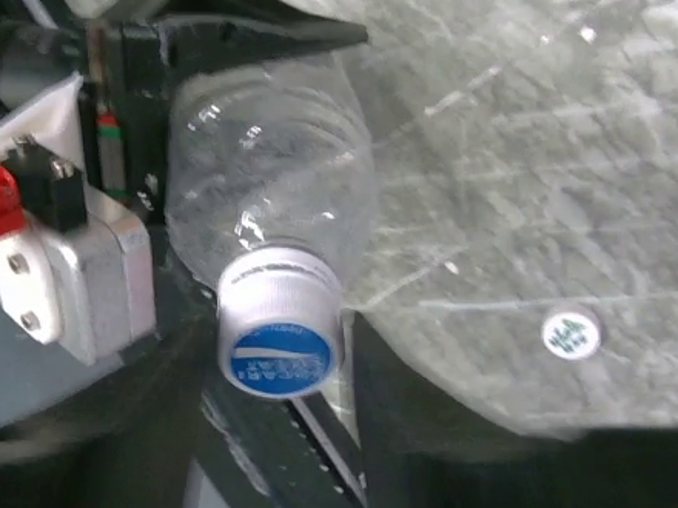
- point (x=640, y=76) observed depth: 30 cm
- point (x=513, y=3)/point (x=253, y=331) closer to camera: point (x=253, y=331)
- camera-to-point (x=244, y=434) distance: 48 cm
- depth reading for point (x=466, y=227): 35 cm
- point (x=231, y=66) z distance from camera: 21 cm
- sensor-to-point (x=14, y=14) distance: 41 cm
